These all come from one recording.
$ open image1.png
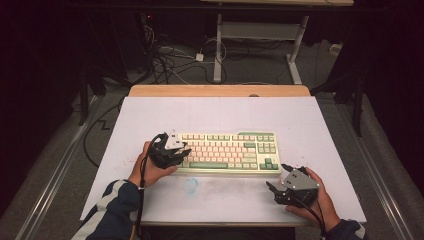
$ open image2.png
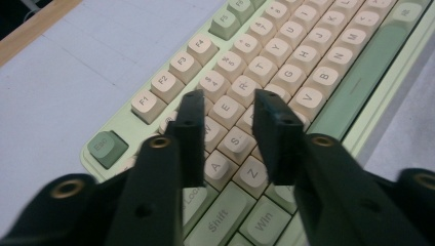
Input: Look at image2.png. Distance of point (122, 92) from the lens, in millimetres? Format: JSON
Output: {"estimate_mm": 237}
